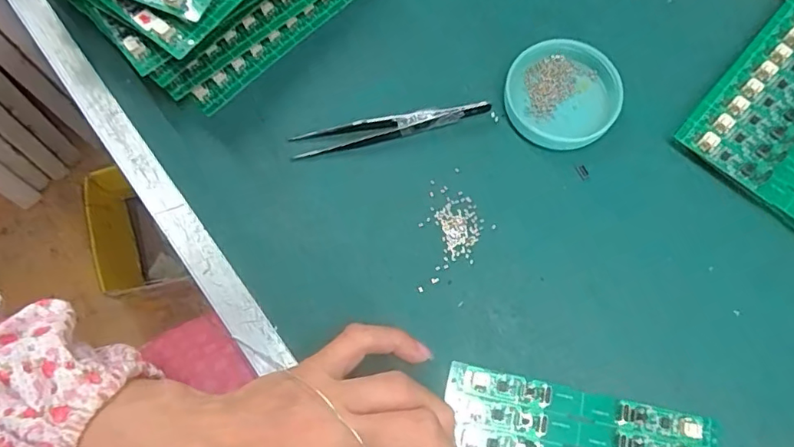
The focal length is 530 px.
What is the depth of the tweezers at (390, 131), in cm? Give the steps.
Edge pixels: (292, 143), (488, 101)
Physical size across the line of sight ≈ 11.6 cm
Size in pixels = sqrt((488 - 292)^2 + (143 - 101)^2) = 200 px
Distance = focal length * physical size / size in pixels = 530 * 11.6 / 200 = 30.7 cm
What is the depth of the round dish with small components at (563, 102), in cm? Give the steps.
Edge pixels: (503, 95), (624, 95)
Physical size across the line of sight ≈ 7.0 cm
Size in pixels = 624 - 503 = 121 px
Distance = focal length * physical size / size in pixels = 530 * 7.0 / 121 = 30.7 cm
